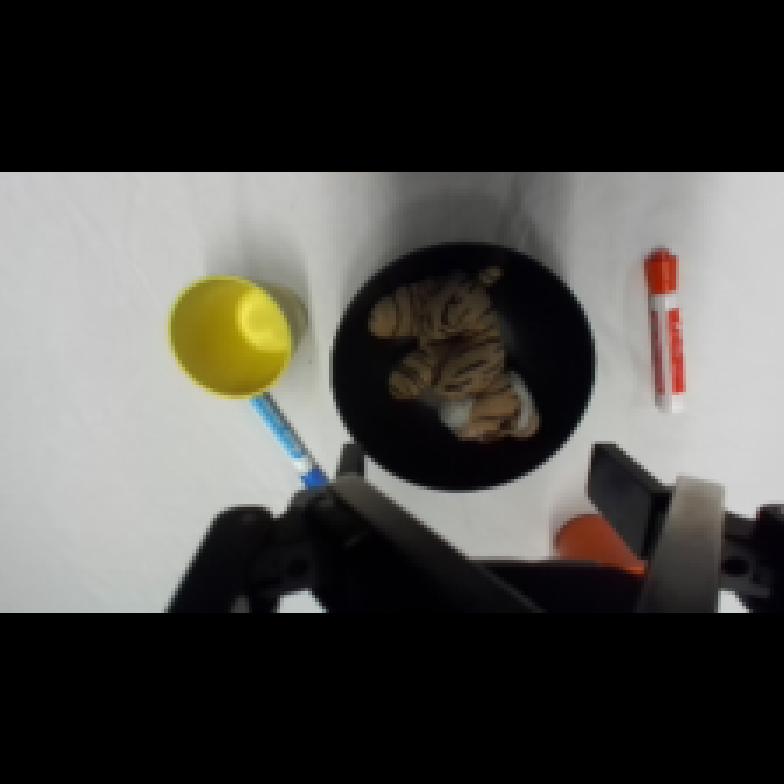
checking depth order, the red marker @ <663, 267> or the blue pen @ <306, 467> nearer the camera?
the red marker

open gripper how much for the small yellow cup @ <236, 337>?
9.4 centimeters

What's the 3D distance the black bowl @ <547, 337> to the small yellow cup @ <236, 337>?
23.8 centimeters

